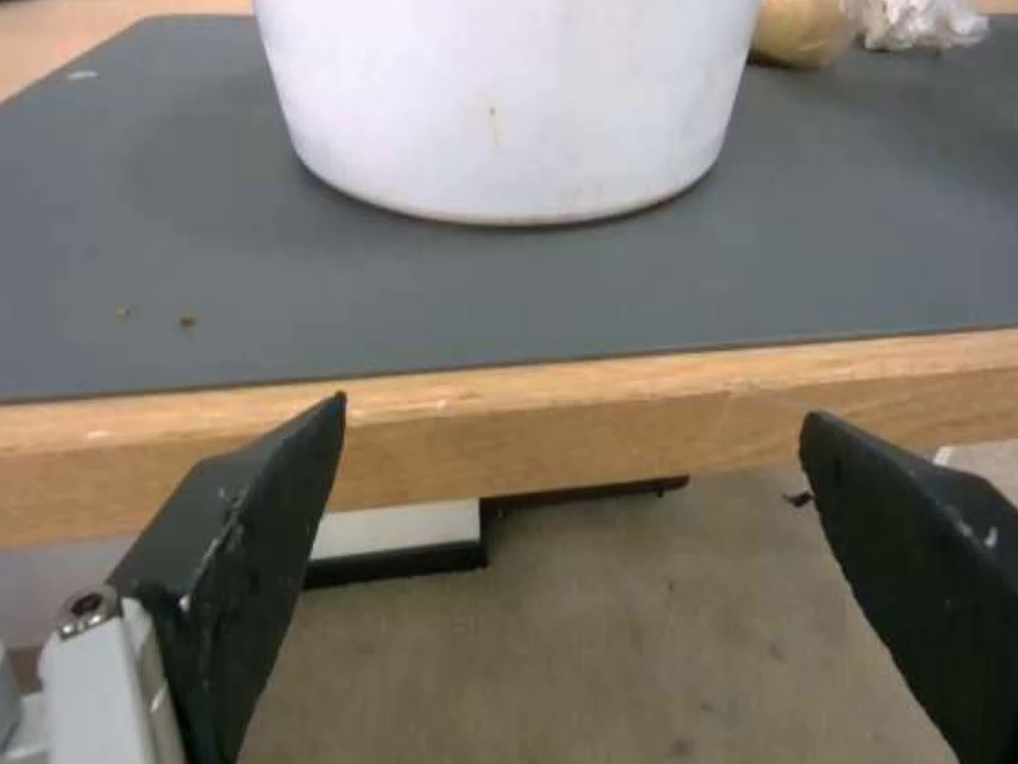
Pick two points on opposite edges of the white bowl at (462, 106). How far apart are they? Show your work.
True size ≈ 16.4 cm
Edges: (282, 106), (731, 106)
Size in pixels = 731 - 282 = 449 px
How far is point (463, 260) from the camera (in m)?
0.19
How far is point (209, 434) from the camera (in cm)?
14.0
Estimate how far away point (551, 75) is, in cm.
16.9
